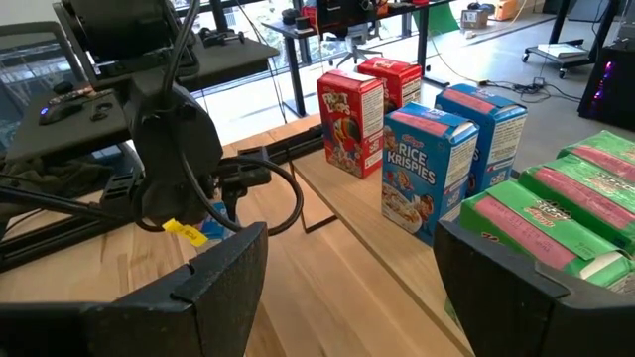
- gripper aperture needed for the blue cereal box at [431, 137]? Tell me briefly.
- Best guess: 7.8 cm.
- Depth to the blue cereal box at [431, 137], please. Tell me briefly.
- Roughly 26.4 cm from the viewpoint.
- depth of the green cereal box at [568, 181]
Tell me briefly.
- Depth: 19.3 cm.
